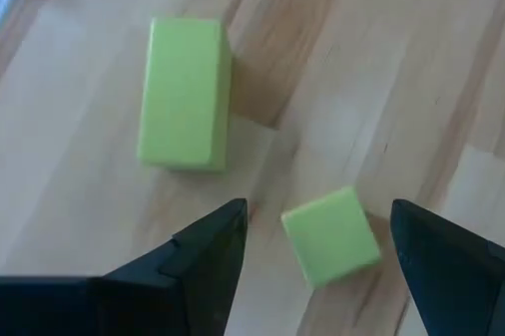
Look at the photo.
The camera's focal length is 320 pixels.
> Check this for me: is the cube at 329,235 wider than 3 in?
no
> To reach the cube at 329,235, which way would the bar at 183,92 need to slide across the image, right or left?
right
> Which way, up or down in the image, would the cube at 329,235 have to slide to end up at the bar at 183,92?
up
